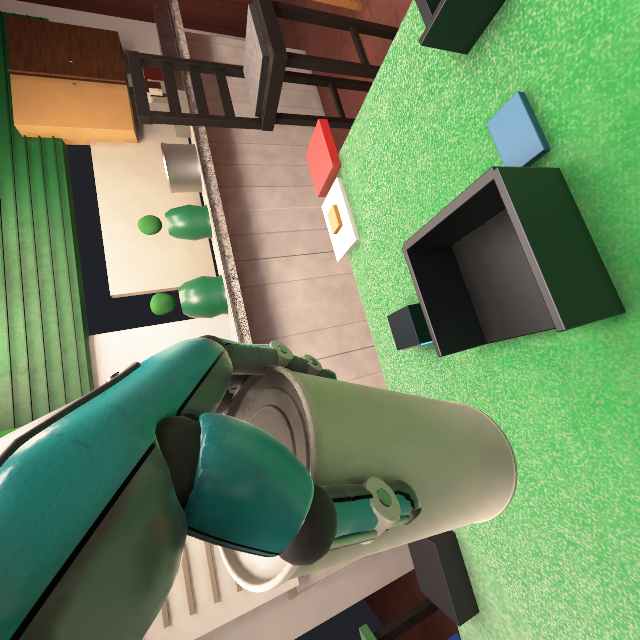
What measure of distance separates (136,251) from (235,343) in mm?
2560

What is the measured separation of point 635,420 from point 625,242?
20.4cm

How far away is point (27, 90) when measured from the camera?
7.069ft

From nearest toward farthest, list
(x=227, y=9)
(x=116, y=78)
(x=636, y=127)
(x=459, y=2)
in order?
(x=636, y=127) < (x=459, y=2) < (x=116, y=78) < (x=227, y=9)

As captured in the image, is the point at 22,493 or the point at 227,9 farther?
the point at 227,9

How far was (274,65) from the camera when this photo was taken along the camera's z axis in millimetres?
1215

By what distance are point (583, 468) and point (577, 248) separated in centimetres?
29.7

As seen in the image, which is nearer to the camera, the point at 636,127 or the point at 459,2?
the point at 636,127

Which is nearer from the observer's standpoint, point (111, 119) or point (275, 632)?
point (275, 632)

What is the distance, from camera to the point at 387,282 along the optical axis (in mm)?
742

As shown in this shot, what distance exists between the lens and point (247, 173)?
2084mm

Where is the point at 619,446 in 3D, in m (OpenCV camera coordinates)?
(0.364, 0.154, 0.363)

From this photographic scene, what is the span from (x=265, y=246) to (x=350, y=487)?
2.02 m

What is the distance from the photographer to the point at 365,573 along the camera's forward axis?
2184 millimetres

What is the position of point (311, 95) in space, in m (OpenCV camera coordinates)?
(-0.070, -1.855, 2.466)

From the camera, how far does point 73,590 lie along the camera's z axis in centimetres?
3.3

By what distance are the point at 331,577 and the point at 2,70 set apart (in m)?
4.43

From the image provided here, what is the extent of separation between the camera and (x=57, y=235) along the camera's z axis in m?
2.06

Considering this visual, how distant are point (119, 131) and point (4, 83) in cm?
85.1

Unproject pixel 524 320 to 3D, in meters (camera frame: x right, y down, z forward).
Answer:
(0.295, 0.001, 0.431)

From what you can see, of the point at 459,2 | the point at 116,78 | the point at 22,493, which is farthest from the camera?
the point at 116,78

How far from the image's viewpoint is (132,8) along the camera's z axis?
131.91 inches

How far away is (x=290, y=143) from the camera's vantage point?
227.0cm
